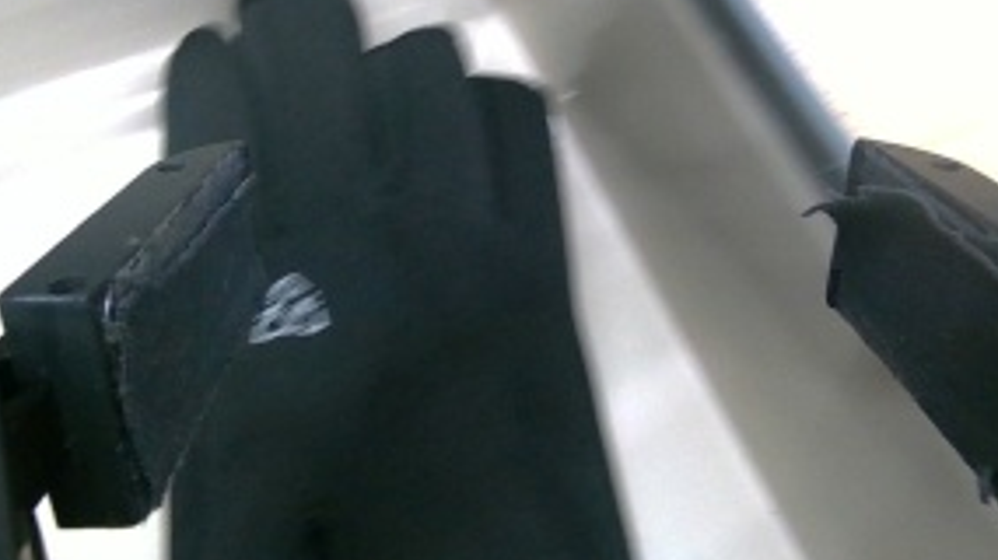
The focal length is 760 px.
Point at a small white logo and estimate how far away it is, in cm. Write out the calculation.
Pixel: (295, 306)
Endpoints: (282, 279), (291, 334)
Apparent span = sqrt((291 - 282)^2 + (334 - 279)^2) = 56 px
Physical span: about 1.5 cm
Distance = focal length * physical span / apparent span = 760 * 1.5 / 56 = 20.4 cm
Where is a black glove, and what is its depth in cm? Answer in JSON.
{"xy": [393, 484], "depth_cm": 19.2}
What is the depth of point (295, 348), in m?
0.204
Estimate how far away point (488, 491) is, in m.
0.191
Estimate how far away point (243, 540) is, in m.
0.184
